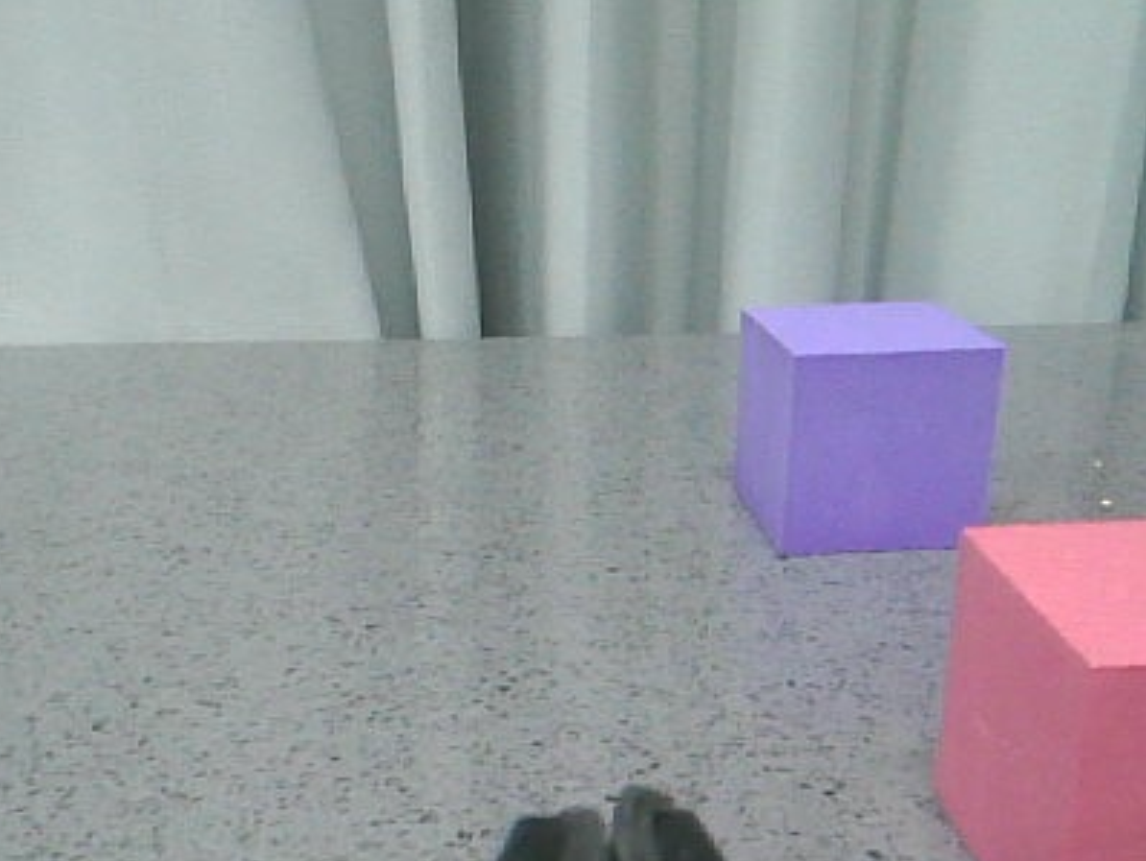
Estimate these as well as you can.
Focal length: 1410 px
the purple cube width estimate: 0.08 m
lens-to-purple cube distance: 0.39 m
